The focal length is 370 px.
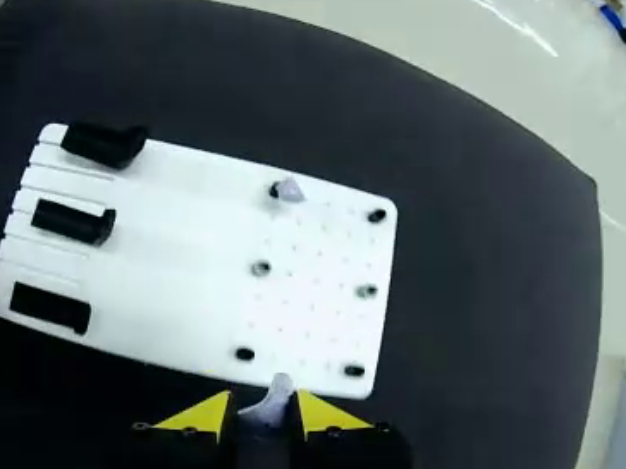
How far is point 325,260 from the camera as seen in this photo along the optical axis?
26.6cm

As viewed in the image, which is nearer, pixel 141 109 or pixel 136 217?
pixel 136 217

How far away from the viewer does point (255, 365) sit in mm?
233

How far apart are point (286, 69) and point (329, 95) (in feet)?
0.150

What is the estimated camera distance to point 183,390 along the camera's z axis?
0.715 ft

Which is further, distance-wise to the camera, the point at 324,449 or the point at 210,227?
the point at 210,227

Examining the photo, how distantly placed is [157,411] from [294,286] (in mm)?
131

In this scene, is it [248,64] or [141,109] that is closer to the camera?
[141,109]

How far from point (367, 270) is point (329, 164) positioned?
0.091 meters

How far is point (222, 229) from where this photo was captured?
0.249m

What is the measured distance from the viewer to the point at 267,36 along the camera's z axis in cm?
31.5

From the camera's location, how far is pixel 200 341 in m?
0.226

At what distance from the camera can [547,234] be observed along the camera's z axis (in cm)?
36.5

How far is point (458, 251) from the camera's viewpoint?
0.313m

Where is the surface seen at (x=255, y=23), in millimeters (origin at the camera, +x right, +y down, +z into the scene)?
(-52, -213, 317)

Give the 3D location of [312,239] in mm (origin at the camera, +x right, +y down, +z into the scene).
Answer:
(-1, 4, 267)

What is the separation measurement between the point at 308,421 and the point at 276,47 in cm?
32.4
